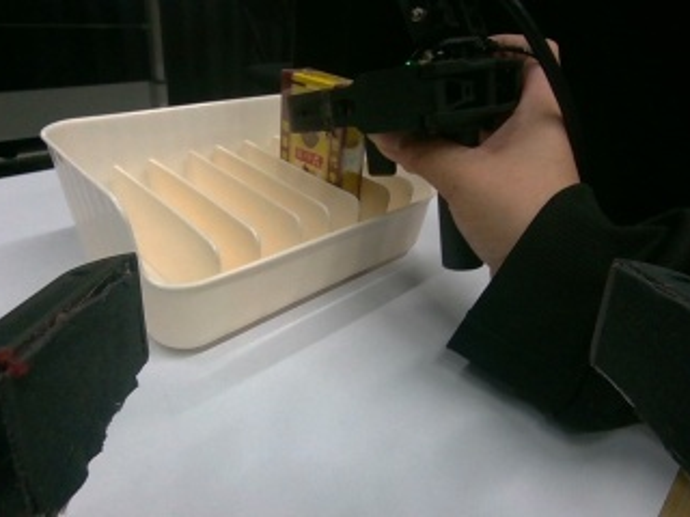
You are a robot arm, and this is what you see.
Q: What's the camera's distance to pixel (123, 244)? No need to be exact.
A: 215 millimetres.
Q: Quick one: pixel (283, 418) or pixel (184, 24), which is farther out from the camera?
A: It would be pixel (184, 24).
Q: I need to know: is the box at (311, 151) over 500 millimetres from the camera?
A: no
